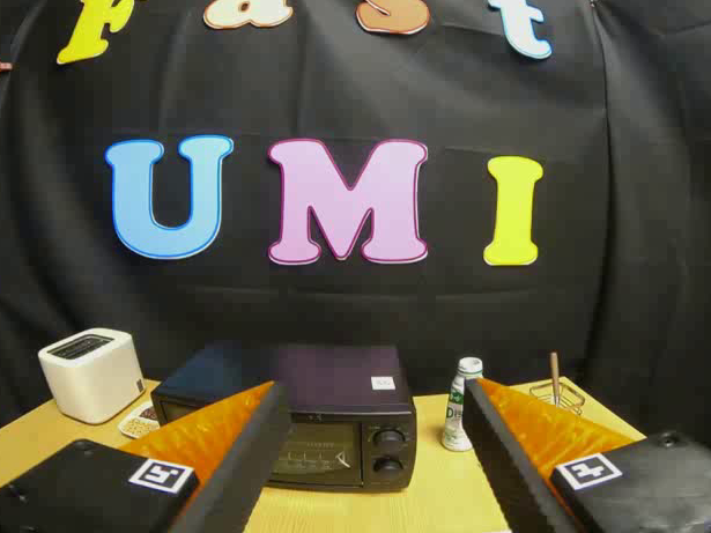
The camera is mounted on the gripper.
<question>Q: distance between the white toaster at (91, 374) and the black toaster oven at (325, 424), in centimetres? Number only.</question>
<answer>45.1</answer>
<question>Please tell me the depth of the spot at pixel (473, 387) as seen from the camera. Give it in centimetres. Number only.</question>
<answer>13.6</answer>
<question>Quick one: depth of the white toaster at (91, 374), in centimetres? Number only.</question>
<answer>53.0</answer>
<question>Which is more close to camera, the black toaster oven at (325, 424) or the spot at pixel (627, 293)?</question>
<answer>black toaster oven at (325, 424)</answer>
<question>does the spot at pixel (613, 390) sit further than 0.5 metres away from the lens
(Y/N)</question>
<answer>Y</answer>
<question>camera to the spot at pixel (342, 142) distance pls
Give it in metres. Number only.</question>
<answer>0.835</answer>
